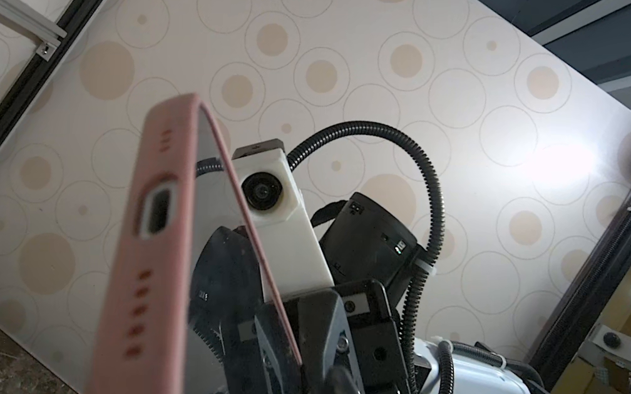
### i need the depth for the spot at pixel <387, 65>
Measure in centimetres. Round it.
about 78 centimetres

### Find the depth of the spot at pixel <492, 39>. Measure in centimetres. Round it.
about 80 centimetres

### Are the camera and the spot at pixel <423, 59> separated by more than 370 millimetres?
yes

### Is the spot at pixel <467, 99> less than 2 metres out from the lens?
yes

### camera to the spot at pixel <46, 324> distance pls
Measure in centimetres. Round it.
about 74 centimetres

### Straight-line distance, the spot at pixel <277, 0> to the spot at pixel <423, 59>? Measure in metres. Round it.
about 0.29 metres

